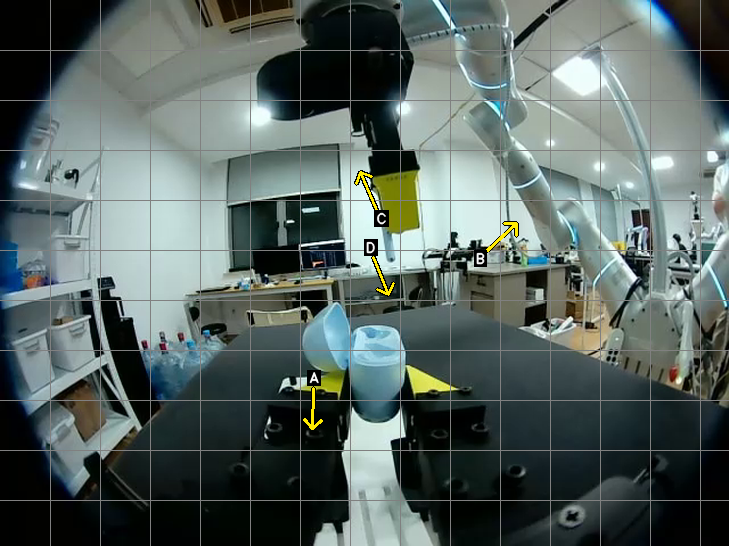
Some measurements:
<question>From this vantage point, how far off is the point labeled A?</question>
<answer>7 centimetres</answer>
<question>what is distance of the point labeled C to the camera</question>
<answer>290 centimetres</answer>
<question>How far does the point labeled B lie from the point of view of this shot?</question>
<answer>301 centimetres</answer>
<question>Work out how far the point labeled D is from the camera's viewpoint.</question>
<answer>285 centimetres</answer>
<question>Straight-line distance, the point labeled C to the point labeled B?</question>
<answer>233 centimetres</answer>
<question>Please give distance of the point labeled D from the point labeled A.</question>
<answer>278 centimetres</answer>
